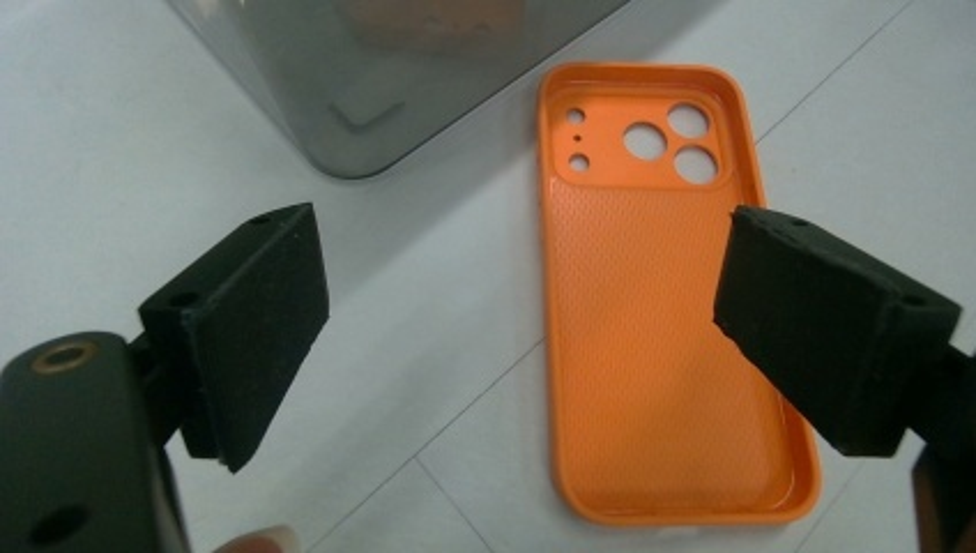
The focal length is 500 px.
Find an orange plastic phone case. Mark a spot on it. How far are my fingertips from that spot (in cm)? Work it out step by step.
Where the fingertips would meet: at (509, 255), depth ≈ 10.8 cm
Orange plastic phone case: at (687, 450), depth ≈ 14.9 cm
Forward = object depth − fingertip depth = 14.9 − 10.8 = 4.1 cm
Right of the fingertips ≈ 5.5 cm
Down from the fingertips ≈ 5.7 cm
Distance = √(forward² + right² + down²) = √(4.1² + 5.5² + 5.7²) = 8.9 cm
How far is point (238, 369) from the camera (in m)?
0.072
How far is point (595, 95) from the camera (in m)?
0.192
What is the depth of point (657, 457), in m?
0.148
